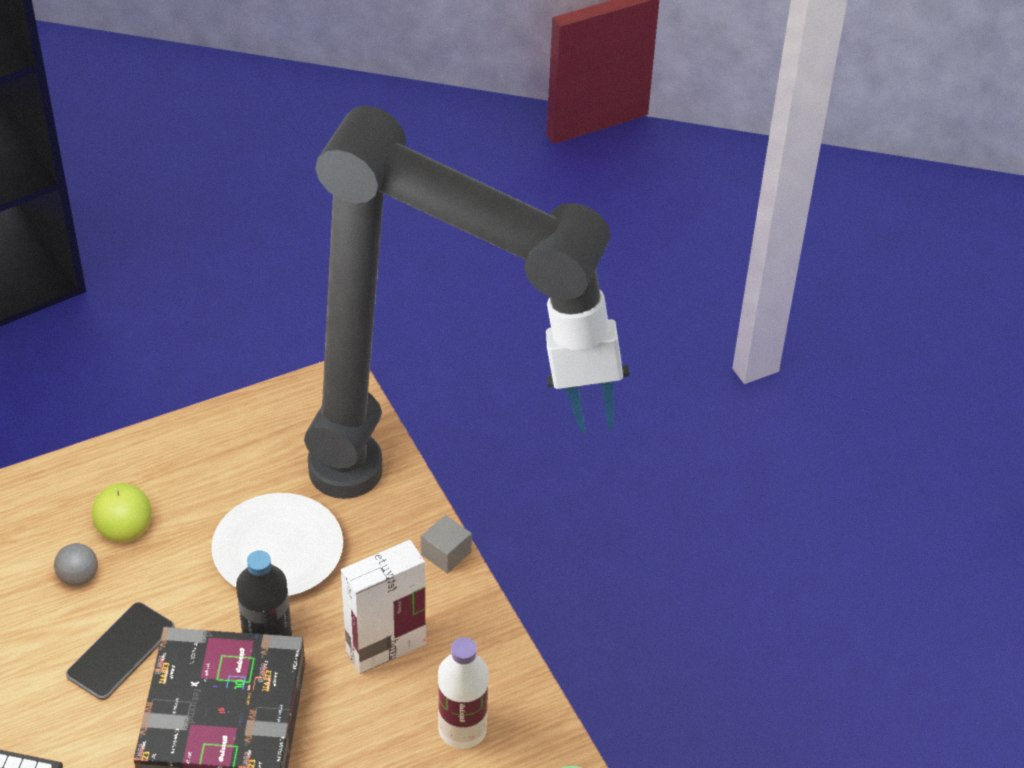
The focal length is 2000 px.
**What's the depth of the spot at [93, 432] in this frame? (in feet)**
13

**Find the distance between the block at pixel [446, 544] and the camera. (in feet)**
9

**Please compute the straight-line distance between the spot at [516, 222] and the bottle at pixel [463, 696]. (in feet)**
2

**Tell me how far it is between the plate at pixel [283, 534] and the spot at [609, 70]. (in feet)**
6

